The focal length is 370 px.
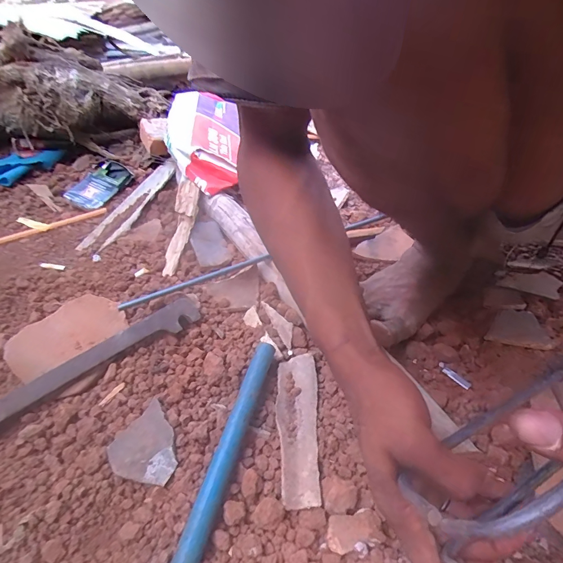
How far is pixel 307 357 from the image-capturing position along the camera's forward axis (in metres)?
0.403

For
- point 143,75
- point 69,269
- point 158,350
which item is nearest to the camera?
point 158,350

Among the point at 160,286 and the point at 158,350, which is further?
the point at 160,286

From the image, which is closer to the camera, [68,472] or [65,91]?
[68,472]

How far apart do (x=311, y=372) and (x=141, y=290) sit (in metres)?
0.243

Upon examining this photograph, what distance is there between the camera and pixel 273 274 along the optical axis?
0.476 meters

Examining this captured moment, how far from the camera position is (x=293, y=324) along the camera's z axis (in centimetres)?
42.8

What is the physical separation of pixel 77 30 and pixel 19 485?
1.191 meters

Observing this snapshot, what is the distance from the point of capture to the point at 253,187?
1.128 feet

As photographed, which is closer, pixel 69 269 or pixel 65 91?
pixel 69 269

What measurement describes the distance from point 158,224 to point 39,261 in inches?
6.77

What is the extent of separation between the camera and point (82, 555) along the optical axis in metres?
0.278

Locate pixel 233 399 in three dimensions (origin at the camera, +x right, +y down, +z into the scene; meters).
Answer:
(-0.049, 0.119, 0.372)

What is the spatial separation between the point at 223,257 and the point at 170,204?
16.9 cm

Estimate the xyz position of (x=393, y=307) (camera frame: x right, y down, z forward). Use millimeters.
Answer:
(131, 30, 432)

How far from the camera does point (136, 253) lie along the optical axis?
1.764 ft

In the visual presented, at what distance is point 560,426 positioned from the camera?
0.155 meters

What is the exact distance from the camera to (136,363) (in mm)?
392

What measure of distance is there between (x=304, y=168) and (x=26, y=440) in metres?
0.352

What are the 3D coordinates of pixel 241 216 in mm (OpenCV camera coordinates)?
(-61, -98, 561)

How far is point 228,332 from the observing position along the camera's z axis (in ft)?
1.450

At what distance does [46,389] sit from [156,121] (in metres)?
0.542

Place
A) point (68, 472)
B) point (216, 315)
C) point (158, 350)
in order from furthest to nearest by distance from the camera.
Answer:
1. point (216, 315)
2. point (158, 350)
3. point (68, 472)
